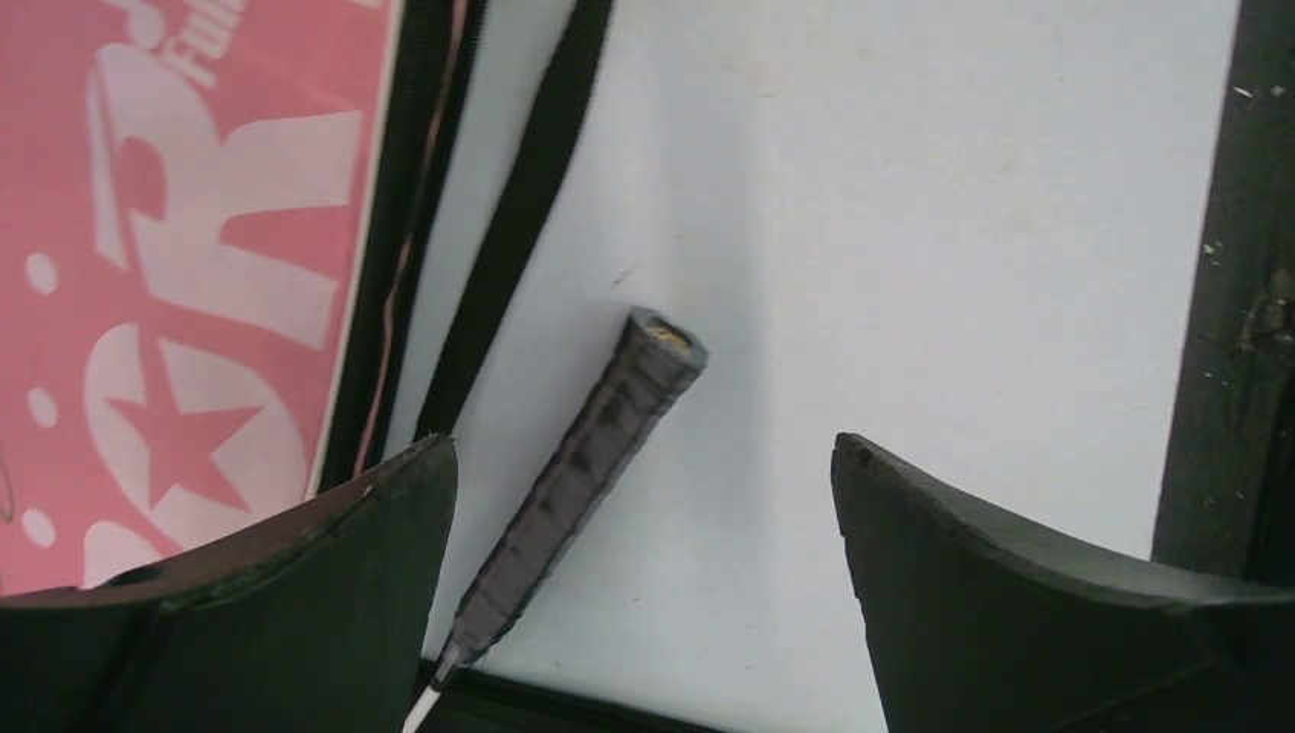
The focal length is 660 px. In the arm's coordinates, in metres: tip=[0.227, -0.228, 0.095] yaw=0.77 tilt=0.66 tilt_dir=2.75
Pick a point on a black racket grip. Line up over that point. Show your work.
Black racket grip: at (658, 359)
Spot straight below the gripper: (710, 365)
Error right in the image ~ -0.014 m
Error up in the image ~ 0.004 m
Image right, in the arm's axes = (cos(yaw), sin(yaw)) = (cos(0.77), sin(0.77)) = (0.718, 0.696)
Image up, in the arm's axes = (-sin(yaw), cos(yaw)) = (-0.696, 0.718)
Move = error right * image right + error up * image up = -0.014 * (0.718, 0.696) + 0.004 * (-0.696, 0.718) = (-0.013, -0.007) m
Target = tip + move = (0.227, -0.228) + (-0.013, -0.007) = (0.214, -0.235) m
Length of the move = sqrt((-0.013)**2 + (-0.007)**2) = 0.015 m
Lined up to begin with (within 0.02 m)? 0.015 < 0.02, so yes
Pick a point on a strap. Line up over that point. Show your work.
Strap: at (545, 148)
Spot straight below the gripper: (710, 365)
Error right in the image ~ -0.060 m
Error up in the image ~ 0.069 m
Image right, in the arm's axes = (cos(yaw), sin(yaw)) = (cos(0.77), sin(0.77)) = (0.718, 0.696)
Image up, in the arm's axes = (-sin(yaw), cos(yaw)) = (-0.696, 0.718)
Move = error right * image right + error up * image up = -0.060 * (0.718, 0.696) + 0.069 * (-0.696, 0.718) = (-0.091, 0.008) m
Target = tip + move = (0.227, -0.228) + (-0.091, 0.008) = (0.136, -0.220) m
Length of the move = sqrt((-0.091)**2 + 0.008**2) = 0.091 m
Lined up to begin with (within 0.02 m)? 0.091 >= 0.02, so no
